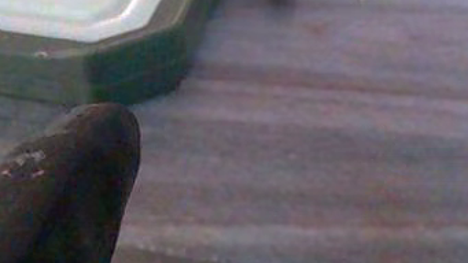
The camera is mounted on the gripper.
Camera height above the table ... 11.8 cm
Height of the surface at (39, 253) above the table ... 6.1 cm
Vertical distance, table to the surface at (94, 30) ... 2.2 cm
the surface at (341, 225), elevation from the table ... 0.0 cm
